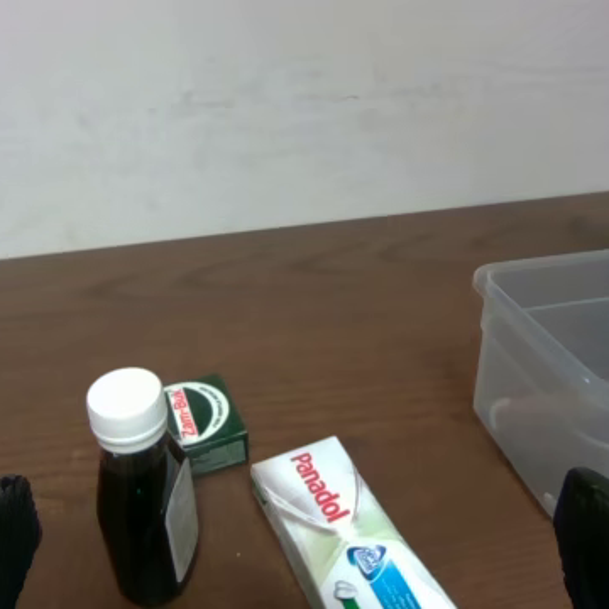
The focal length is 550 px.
Right or left? Which way must the bottle be moved for it to appear horizontally centred in the photo? right
Going by the photo, to move the small green box seen at column 205, row 420 to where the white Panadol box seen at column 356, row 565 is, would you go right or left? right
Is a gripper opening of 50 millimetres too small to fit around the white cap seen at column 127, row 403? (Y/N) N
